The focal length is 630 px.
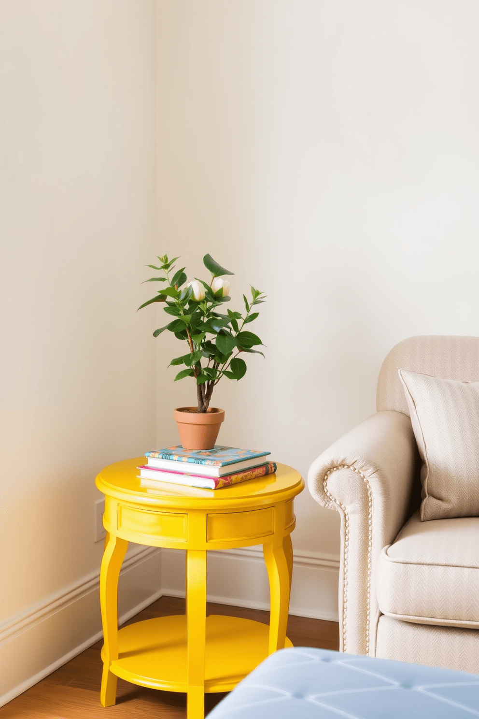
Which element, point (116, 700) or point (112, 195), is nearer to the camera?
point (116, 700)

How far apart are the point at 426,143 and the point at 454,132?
8cm

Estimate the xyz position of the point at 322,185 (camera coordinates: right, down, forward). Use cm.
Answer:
(27, -55, 200)

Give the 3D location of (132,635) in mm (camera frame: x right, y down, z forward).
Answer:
(-282, 726, 1649)

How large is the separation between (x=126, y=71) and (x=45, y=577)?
4.98 feet

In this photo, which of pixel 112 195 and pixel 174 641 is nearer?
pixel 174 641

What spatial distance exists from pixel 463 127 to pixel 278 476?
3.84 ft

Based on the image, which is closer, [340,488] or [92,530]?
[340,488]

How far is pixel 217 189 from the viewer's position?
212cm

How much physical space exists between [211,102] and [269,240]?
1.68 feet

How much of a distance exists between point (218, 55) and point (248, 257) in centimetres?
68

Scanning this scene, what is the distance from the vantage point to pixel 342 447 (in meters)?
1.31

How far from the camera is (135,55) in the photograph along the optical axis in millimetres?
2021

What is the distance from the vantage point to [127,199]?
78.5 inches

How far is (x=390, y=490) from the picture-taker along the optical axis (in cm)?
129

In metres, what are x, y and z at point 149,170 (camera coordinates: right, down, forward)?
(-0.31, -0.64, 2.13)

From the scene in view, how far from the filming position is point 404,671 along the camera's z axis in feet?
2.59

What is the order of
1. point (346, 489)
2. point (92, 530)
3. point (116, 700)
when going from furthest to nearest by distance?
point (92, 530)
point (116, 700)
point (346, 489)

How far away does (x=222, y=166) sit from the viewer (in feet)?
6.92

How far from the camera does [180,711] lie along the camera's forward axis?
1.50m

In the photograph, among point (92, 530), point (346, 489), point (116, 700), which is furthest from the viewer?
point (92, 530)

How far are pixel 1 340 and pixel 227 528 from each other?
675 millimetres

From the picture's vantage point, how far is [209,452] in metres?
1.57
